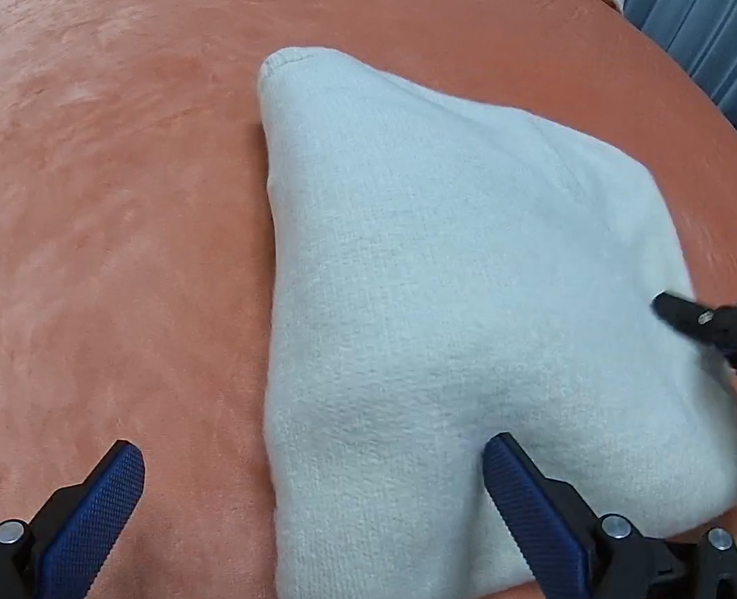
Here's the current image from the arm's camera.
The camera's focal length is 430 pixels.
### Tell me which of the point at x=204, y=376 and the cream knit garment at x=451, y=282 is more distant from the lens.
The point at x=204, y=376

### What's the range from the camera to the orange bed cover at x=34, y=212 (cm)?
18.9 cm

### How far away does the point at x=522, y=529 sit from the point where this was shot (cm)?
8.9 cm

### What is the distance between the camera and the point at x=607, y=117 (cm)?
40.6 cm

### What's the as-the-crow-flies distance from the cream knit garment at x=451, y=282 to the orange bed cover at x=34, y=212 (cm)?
23.0 cm

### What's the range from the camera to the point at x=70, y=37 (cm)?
29.8 cm

